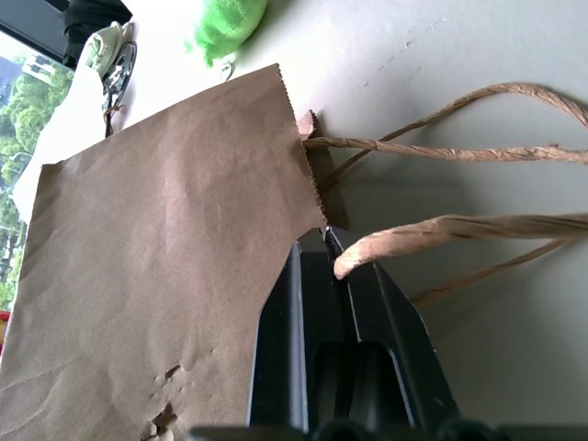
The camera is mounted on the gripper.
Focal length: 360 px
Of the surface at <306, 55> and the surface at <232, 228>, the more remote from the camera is the surface at <306, 55>.
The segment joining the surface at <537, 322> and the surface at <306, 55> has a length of 19.3cm.
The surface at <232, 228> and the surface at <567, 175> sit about 10.8cm from each other.
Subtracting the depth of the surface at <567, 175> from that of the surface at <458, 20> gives 4.8cm.
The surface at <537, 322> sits 10.0cm from the camera.
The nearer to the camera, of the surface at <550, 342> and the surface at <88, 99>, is the surface at <550, 342>.
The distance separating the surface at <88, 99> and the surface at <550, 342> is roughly 61.9cm.
